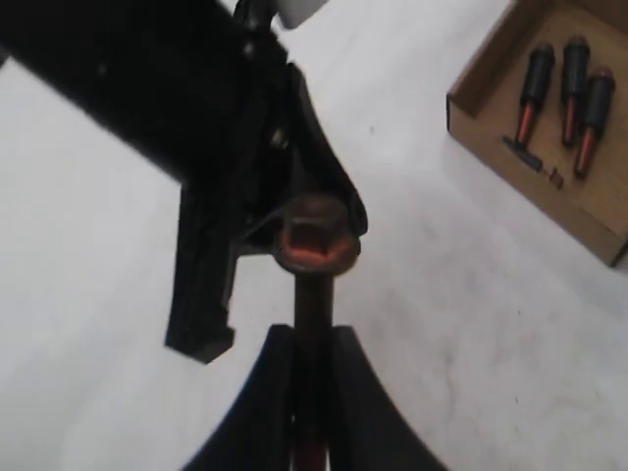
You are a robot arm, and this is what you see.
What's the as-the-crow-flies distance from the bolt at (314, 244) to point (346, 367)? 2.6 cm
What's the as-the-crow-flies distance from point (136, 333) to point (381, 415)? 35.1 cm
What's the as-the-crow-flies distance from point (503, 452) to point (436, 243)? 14.0 cm
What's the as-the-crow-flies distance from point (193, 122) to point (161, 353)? 25.9 cm
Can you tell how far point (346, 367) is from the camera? 9.8 cm
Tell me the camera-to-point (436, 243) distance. 35.8 cm
